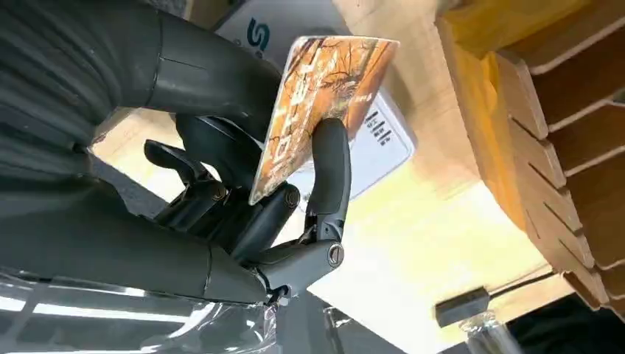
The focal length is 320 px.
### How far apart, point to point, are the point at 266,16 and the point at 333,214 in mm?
Approx. 118 millimetres

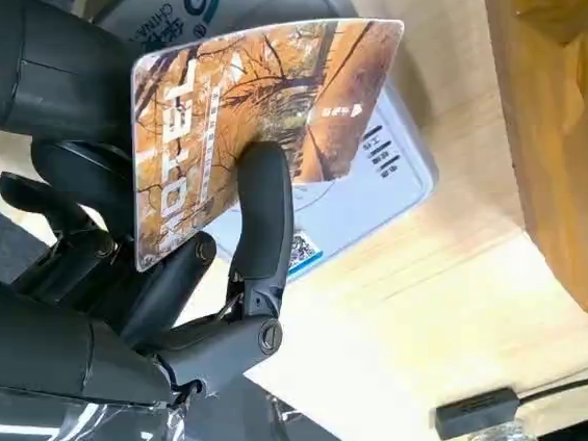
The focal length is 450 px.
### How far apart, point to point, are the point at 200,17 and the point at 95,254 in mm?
Approx. 92 millimetres

